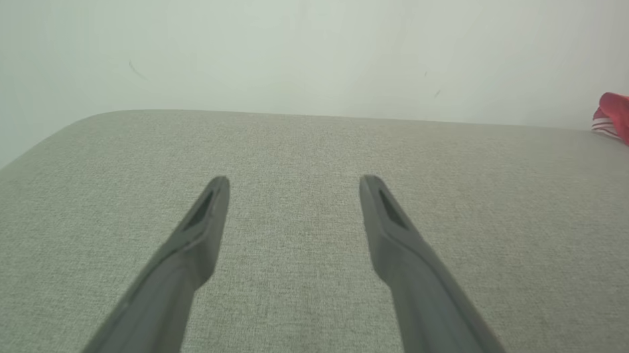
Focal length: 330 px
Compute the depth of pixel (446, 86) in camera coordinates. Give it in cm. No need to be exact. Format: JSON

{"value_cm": 66}

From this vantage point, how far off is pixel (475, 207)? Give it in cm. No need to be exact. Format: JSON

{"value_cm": 31}

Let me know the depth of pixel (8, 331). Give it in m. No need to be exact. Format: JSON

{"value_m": 0.18}

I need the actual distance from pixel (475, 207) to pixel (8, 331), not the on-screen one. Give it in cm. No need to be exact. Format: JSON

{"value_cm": 37}

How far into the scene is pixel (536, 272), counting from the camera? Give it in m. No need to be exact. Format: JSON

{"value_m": 0.25}

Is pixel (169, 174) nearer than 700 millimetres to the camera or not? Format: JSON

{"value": true}

